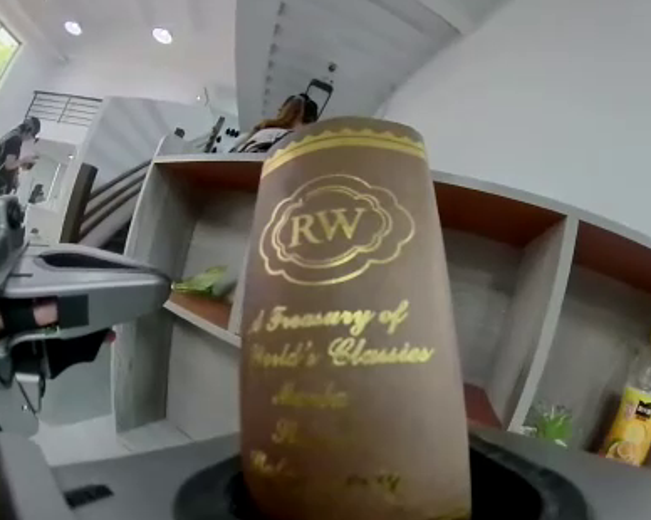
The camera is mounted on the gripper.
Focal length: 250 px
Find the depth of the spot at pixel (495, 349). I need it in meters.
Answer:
0.267 meters or so.
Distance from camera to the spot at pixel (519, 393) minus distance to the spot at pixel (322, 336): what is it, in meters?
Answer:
0.096 meters, approximately.
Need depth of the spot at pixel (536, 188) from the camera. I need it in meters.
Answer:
Around 0.478 meters.
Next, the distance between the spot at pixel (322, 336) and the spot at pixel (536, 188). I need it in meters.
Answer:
It's about 0.681 meters.
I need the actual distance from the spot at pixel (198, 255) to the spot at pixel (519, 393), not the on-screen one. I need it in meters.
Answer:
Somewhere around 0.575 meters.
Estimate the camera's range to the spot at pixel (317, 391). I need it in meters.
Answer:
Approximately 0.054 meters.
